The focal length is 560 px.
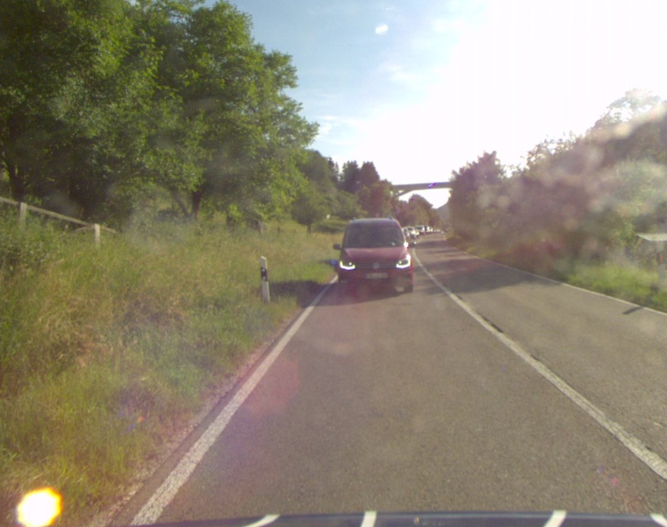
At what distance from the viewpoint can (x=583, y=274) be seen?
45.6 feet

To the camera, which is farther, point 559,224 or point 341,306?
point 559,224

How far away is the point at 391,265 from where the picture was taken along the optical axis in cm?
1257

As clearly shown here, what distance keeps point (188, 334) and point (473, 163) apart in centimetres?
4952

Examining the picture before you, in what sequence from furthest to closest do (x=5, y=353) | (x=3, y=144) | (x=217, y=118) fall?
(x=217, y=118)
(x=3, y=144)
(x=5, y=353)

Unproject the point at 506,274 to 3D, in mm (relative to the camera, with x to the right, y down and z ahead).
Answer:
(5500, 324, 17185)

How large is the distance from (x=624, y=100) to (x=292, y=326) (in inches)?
857

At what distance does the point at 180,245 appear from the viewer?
18.0 meters

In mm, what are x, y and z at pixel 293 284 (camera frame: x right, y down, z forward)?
(-975, 517, 15023)

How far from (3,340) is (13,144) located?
9.08 m

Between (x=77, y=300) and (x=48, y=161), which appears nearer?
(x=77, y=300)

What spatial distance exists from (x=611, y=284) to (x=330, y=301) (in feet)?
20.3

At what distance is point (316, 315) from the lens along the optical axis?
35.6 ft

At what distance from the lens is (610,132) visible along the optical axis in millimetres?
23290

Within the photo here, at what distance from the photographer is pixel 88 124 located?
1309 cm

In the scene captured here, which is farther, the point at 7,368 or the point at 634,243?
the point at 634,243

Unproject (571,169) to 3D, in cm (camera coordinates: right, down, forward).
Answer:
(897, -352, 2012)

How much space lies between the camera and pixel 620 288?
11.1 m

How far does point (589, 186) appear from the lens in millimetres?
18745

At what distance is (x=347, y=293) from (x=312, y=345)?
6011 mm

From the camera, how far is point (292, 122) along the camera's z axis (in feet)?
90.5

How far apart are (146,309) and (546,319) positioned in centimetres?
650

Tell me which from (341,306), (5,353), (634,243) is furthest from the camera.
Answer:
(634,243)
